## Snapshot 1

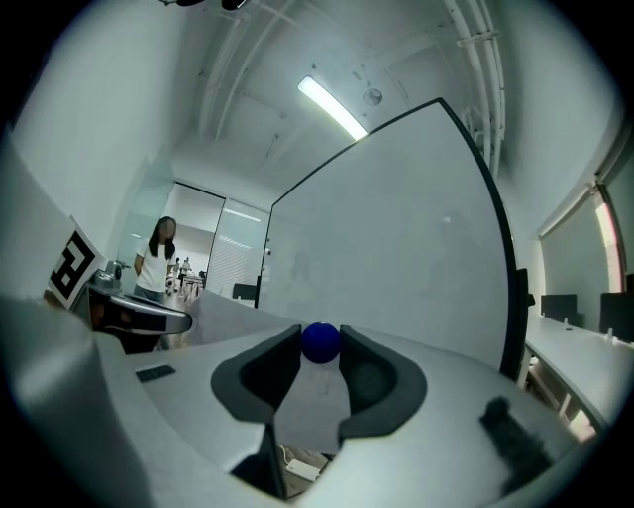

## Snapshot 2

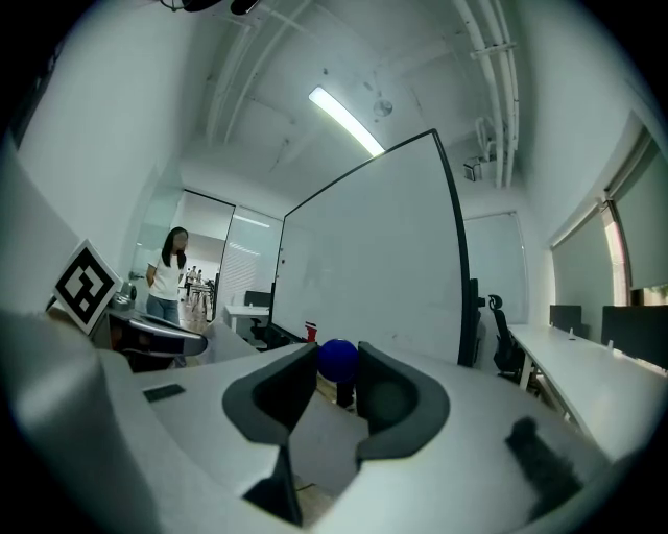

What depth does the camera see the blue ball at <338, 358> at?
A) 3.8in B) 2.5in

A) 3.8in

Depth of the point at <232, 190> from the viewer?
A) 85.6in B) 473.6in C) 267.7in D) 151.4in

A) 85.6in

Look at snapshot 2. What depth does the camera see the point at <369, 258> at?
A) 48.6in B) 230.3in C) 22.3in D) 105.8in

C) 22.3in

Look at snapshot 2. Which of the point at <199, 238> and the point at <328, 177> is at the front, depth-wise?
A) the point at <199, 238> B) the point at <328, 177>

A) the point at <199, 238>

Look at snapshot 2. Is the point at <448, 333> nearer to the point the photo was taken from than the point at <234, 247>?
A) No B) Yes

B) Yes

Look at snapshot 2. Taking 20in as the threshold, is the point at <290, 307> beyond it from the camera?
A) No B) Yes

B) Yes

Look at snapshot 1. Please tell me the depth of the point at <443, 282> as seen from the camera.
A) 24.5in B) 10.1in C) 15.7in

B) 10.1in

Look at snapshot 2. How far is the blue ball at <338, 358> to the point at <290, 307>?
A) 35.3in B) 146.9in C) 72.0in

A) 35.3in

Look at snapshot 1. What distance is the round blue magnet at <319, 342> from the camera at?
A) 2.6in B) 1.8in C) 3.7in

C) 3.7in

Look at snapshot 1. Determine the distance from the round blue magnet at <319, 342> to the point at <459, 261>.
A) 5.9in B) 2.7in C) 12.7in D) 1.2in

C) 12.7in

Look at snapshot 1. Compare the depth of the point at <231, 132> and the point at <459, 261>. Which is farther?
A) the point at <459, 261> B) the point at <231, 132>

B) the point at <231, 132>

